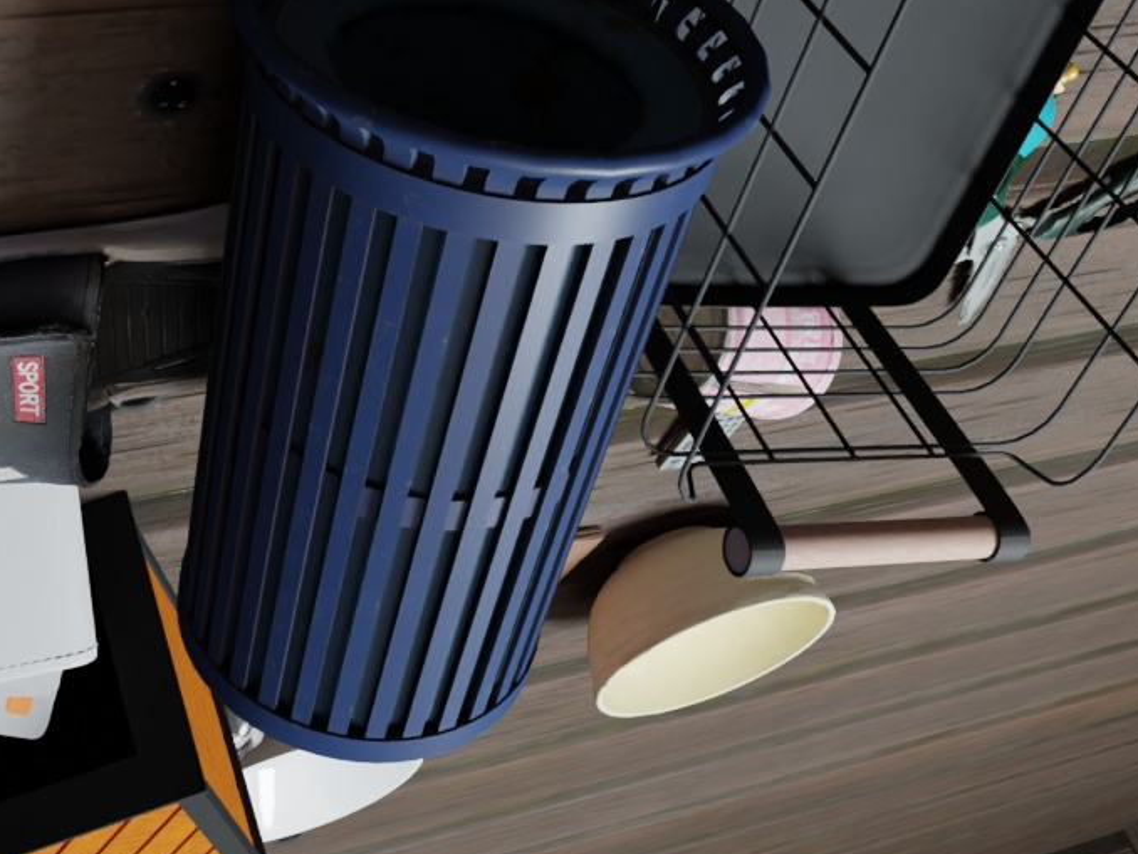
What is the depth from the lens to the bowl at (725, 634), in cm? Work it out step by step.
Edge pixels: (593, 695), (830, 599)
Actual size parallel to the image plane ~ 15.4 cm
Size in the image = sqrt((830 - 593)**2 + (695 - 599)**2) = 256 px
Focal length ~ 1540 px
Distance from the camera = focal length * actual size / size in the image = 1540 * 15.4 / 256 = 92.6 cm
